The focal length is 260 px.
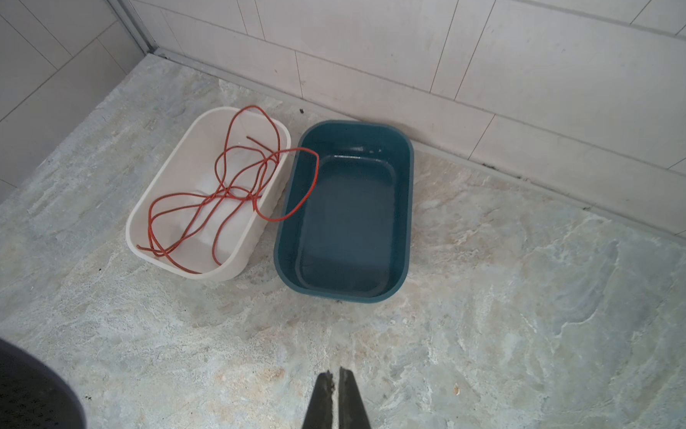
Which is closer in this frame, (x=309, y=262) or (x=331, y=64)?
(x=309, y=262)

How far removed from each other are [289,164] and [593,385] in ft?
1.55

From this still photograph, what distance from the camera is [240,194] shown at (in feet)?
1.38

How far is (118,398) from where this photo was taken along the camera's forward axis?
0.996ft

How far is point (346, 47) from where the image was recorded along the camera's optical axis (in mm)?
419

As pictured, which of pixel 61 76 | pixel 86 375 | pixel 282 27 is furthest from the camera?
pixel 61 76

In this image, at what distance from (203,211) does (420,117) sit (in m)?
0.38

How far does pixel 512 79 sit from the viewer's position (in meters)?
0.35

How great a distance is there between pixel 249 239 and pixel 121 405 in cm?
25.0

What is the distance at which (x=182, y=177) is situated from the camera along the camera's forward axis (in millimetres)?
402

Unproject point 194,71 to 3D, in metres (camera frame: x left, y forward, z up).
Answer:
(0.309, 0.557, 0.274)

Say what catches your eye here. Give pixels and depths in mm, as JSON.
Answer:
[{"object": "white tub", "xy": [237, 266], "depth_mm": 334}, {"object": "blue tub", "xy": [349, 231], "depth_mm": 391}]

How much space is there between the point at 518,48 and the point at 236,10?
424 mm

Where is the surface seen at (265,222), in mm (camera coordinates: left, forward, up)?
(116, 384, -13)

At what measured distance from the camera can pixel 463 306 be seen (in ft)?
1.12

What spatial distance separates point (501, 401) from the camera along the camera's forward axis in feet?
0.97

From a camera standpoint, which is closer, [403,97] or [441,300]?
[441,300]

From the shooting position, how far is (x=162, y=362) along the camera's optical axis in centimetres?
32.1
